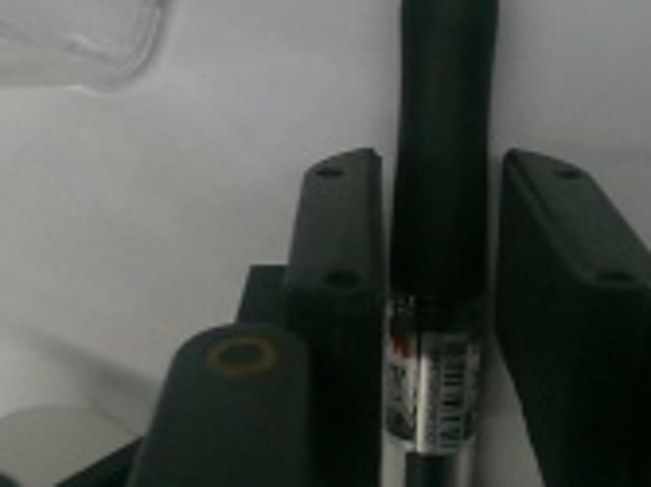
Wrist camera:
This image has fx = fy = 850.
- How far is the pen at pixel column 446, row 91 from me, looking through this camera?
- 3.4in.
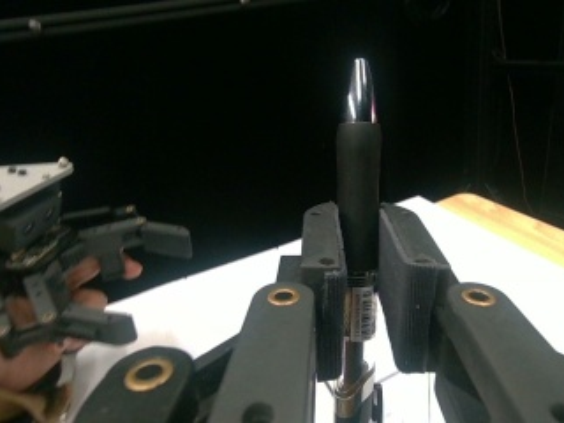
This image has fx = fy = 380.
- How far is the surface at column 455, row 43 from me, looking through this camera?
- 48.2in.
